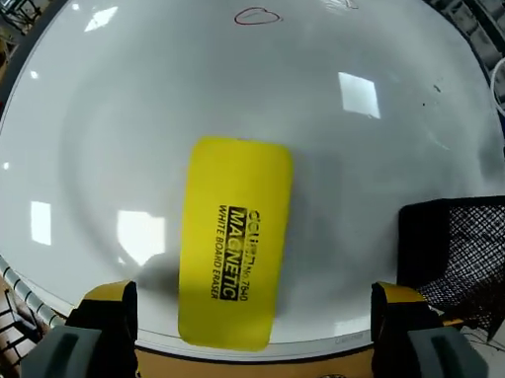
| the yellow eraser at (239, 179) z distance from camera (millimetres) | 95 |
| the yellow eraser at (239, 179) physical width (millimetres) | 49 |
